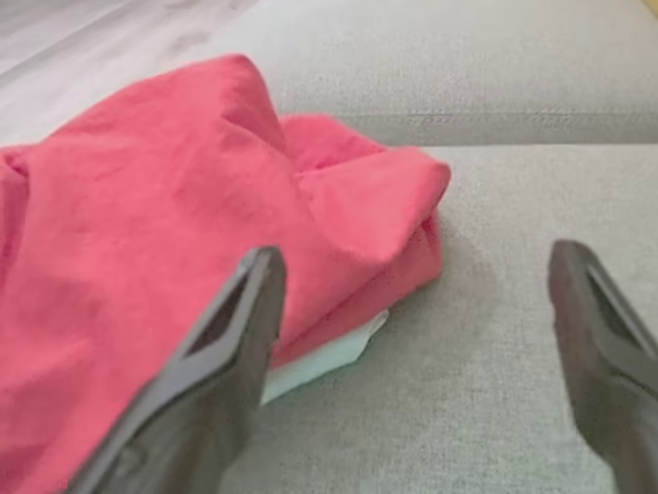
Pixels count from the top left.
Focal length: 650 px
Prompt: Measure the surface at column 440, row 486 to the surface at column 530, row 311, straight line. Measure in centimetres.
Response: 8.6 centimetres

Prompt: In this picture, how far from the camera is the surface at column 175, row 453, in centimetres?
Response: 7.5 centimetres

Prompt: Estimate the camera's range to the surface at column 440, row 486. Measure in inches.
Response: 7.7 inches

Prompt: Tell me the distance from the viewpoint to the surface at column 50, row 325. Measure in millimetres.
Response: 213 millimetres

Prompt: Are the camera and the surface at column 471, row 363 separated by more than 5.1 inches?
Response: yes

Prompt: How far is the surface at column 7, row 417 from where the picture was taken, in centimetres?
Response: 19.0 centimetres

